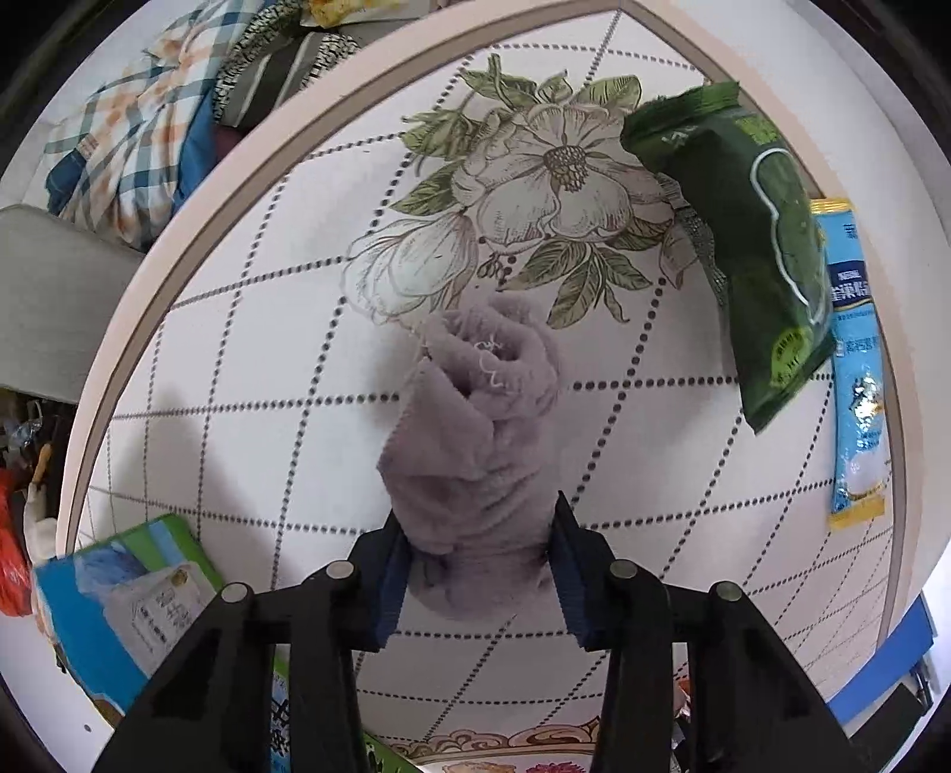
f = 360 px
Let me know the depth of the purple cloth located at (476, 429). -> Depth: 3.2 inches.
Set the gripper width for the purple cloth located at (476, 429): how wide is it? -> Looks like 1.8 inches.
